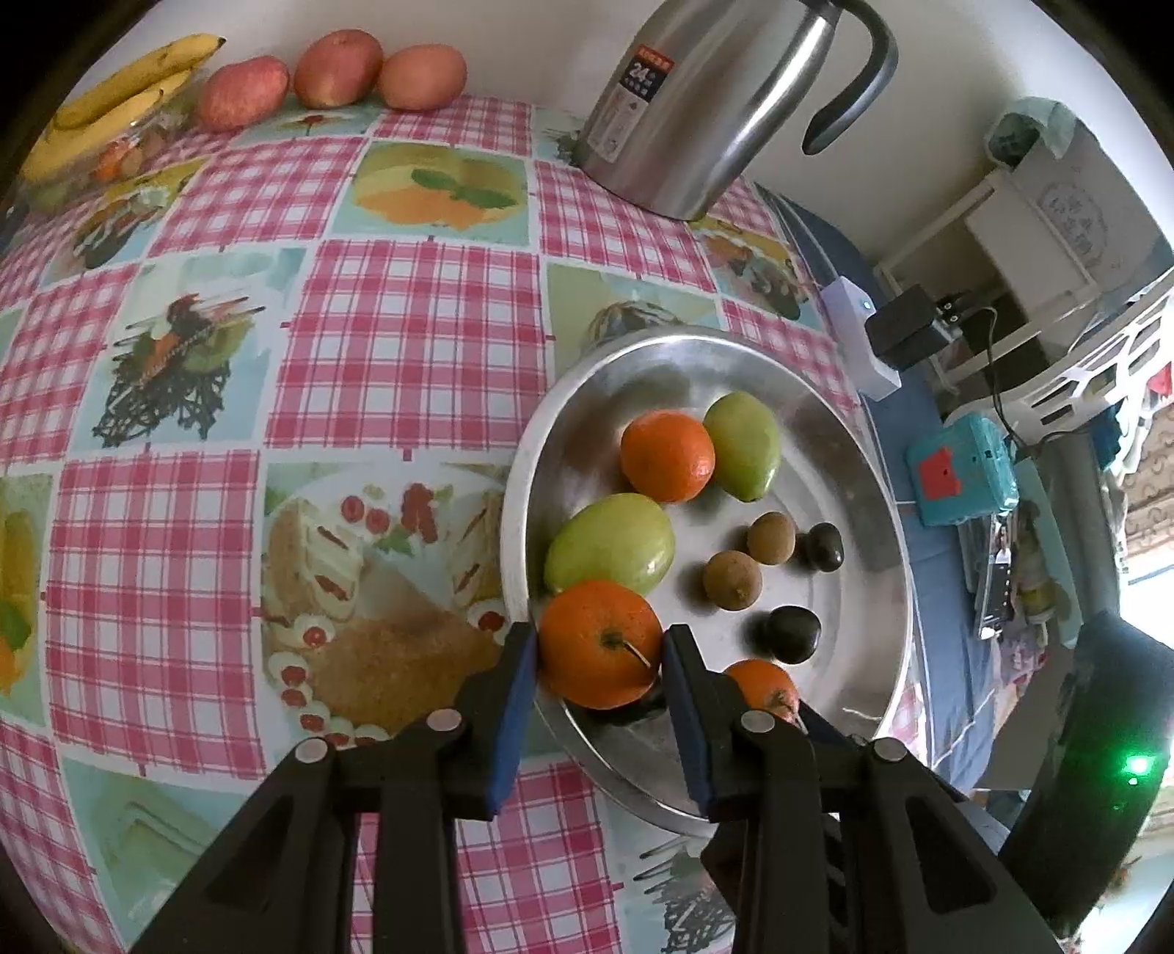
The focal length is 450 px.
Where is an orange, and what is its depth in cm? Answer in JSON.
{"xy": [666, 448], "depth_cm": 17.5}
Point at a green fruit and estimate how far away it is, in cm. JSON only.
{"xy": [621, 538], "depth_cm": 15.0}
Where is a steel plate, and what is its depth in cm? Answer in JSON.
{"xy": [569, 452], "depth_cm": 17.7}
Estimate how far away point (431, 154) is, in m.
0.216
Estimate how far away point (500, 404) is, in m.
0.187
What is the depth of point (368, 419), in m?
0.162
